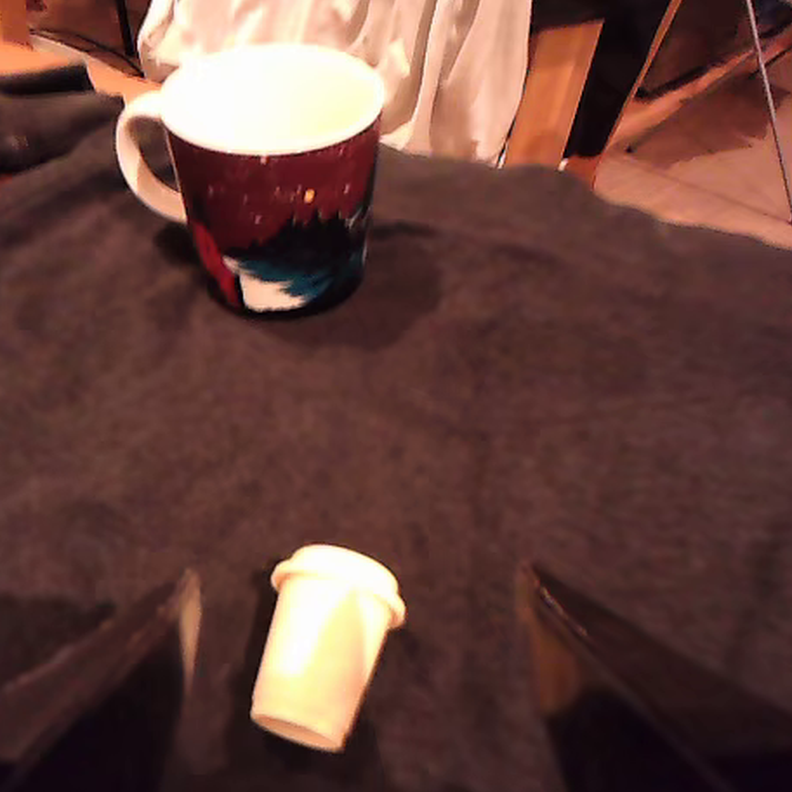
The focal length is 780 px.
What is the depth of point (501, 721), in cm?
20.7
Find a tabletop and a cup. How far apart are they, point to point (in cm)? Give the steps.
Tabletop: at (664, 414), depth ~ 27.8 cm
Cup: at (266, 169), depth ~ 26.4 cm
Offset across the image ~ 16.2 cm
Depth offset = 27.8 - 26.4 = 1.4 cm
Straight-line distance = sqrt(offset across the image**2 + depth offset**2) = sqrt(16.2**2 + 1.4**2) = 16.3 cm
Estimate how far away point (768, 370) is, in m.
0.293
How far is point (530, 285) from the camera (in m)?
0.324
